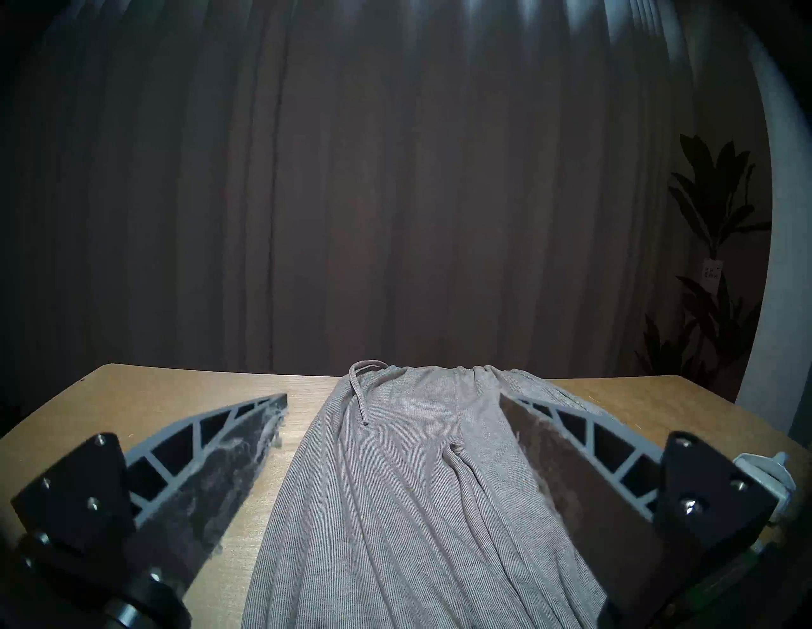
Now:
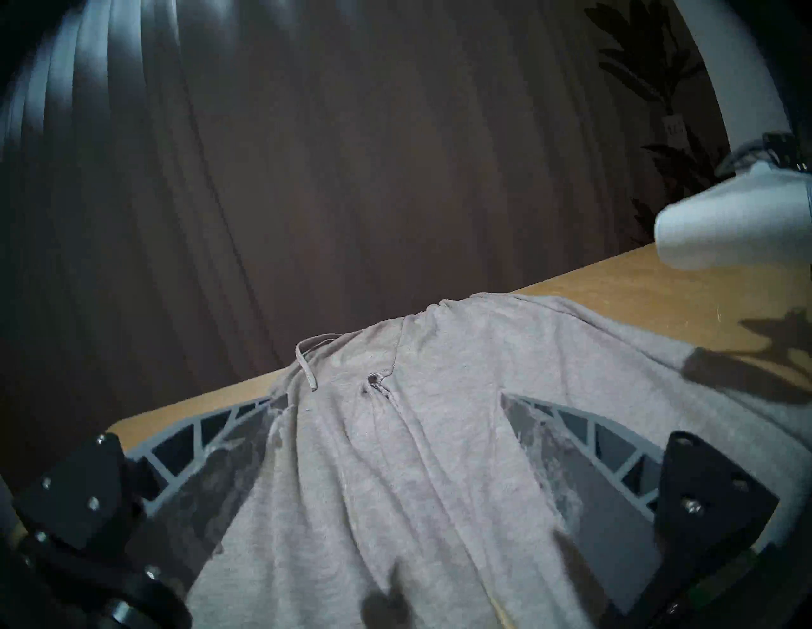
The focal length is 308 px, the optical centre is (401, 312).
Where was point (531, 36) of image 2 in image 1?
[620, 137]
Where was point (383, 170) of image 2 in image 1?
[444, 202]
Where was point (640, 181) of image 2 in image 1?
[658, 302]
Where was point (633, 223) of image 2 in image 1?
[640, 337]
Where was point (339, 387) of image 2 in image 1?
[398, 433]
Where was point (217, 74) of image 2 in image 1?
[325, 40]
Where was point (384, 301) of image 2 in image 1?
[395, 323]
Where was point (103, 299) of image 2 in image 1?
[116, 209]
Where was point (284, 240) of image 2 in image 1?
[325, 229]
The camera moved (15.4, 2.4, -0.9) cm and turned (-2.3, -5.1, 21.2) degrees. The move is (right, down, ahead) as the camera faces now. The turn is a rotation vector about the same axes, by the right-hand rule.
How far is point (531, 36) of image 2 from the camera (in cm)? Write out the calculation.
Match in image 1: (620, 137)
Lens distortion: too large to triangulate
Depth by eye ≈ 100.1 cm
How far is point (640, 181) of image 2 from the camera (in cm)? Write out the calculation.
Match in image 1: (658, 302)
Lens distortion: too large to triangulate
Depth by eye ≈ 115.8 cm
